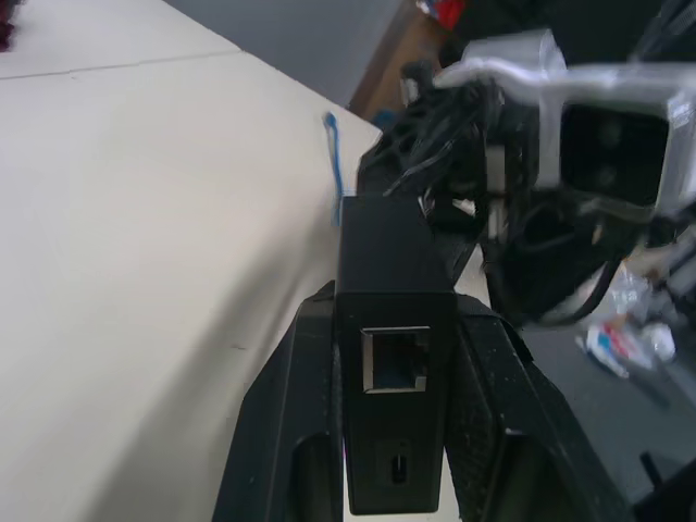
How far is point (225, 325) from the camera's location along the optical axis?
20.9cm

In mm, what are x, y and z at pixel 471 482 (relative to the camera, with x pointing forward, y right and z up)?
(67, 19, -35)

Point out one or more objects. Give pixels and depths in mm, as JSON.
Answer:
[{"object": "box", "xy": [392, 249], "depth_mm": 85}]

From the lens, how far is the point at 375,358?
0.242 feet

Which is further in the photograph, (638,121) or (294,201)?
(294,201)

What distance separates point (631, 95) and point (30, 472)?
21.2cm

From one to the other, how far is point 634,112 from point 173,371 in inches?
7.40

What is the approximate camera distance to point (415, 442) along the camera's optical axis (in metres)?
0.080

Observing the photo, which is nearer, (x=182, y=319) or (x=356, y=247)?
(x=356, y=247)

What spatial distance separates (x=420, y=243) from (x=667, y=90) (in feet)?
0.293

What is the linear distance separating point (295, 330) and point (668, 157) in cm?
11.9

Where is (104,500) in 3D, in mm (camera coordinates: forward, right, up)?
(133, -76, -75)

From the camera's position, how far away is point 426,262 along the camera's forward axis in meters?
0.081

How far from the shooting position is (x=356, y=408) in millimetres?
77

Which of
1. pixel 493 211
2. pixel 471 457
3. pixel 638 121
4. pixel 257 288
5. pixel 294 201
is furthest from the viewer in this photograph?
pixel 294 201

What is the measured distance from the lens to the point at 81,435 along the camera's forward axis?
144 mm

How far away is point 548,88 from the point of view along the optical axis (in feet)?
0.446

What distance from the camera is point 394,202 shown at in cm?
10.6
